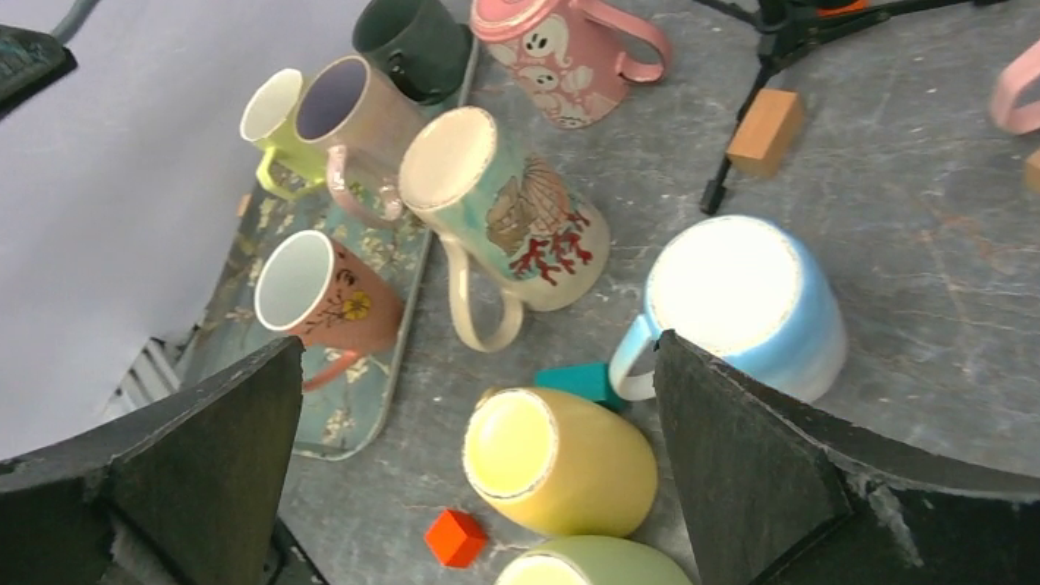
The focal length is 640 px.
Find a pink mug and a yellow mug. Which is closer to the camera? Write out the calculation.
Pink mug: pixel (541, 22), depth ≈ 43.2 cm
Yellow mug: pixel (558, 462), depth ≈ 30.3 cm
Compare the depths: 30.3 < 43.2
Answer: yellow mug
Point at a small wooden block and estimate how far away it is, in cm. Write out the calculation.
Pixel: (454, 535)
Edges: (437, 520), (474, 558)
Apparent span = sqrt((474 - 437)^2 + (558 - 520)^2) = 53 px
Physical span ≈ 3.3 cm
Distance from the camera = focal length * physical span / apparent span = 640 * 3.3 / 53 = 39.8 cm
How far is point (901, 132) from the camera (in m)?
0.372
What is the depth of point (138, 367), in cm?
77.3
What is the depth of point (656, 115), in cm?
48.0
